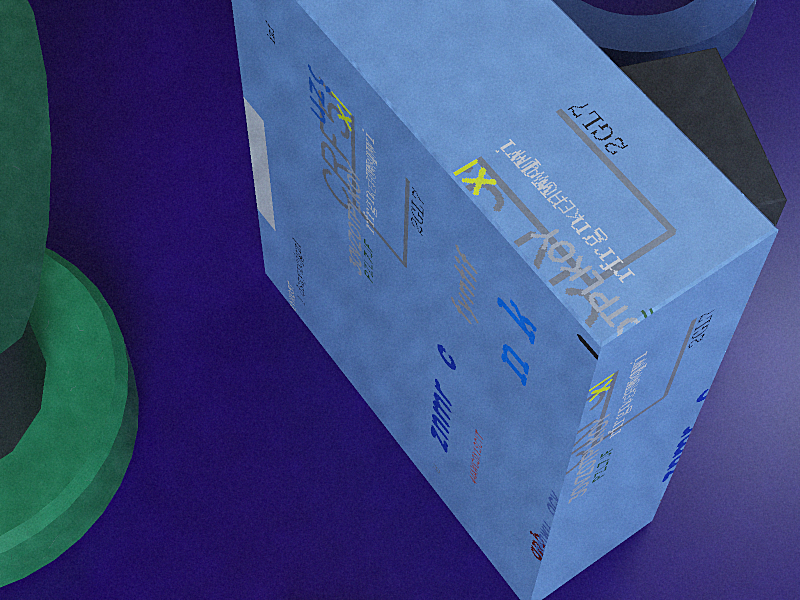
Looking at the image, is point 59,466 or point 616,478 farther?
point 59,466

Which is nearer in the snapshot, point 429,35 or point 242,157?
point 429,35

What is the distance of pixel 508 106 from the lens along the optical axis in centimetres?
38.6

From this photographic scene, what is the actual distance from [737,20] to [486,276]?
0.282m

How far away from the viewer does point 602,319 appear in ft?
1.167

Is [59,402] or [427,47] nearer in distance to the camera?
[427,47]

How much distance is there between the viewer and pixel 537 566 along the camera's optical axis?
48.6 cm

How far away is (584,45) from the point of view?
39.6 cm

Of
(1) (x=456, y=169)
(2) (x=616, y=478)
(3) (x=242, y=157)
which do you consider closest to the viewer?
(1) (x=456, y=169)

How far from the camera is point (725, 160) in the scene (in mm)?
526

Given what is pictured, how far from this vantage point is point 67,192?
604mm

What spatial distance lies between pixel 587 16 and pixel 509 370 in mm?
254

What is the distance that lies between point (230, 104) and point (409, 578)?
0.217 meters

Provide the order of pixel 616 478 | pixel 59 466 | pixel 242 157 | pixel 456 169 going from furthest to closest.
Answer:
pixel 242 157, pixel 59 466, pixel 616 478, pixel 456 169

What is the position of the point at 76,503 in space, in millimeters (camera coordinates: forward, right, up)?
(509, -109, -68)

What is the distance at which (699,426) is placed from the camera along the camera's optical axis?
55.8 centimetres

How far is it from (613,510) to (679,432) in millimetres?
40

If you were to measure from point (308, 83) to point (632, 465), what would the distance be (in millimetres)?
150

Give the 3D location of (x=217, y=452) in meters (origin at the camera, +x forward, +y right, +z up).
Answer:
(0.550, -0.066, -0.055)

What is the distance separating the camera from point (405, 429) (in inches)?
21.01

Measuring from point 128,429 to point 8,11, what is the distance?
0.593 feet

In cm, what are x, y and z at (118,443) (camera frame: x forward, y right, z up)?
(52.4, -9.7, -5.0)

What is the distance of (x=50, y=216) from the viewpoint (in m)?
0.599
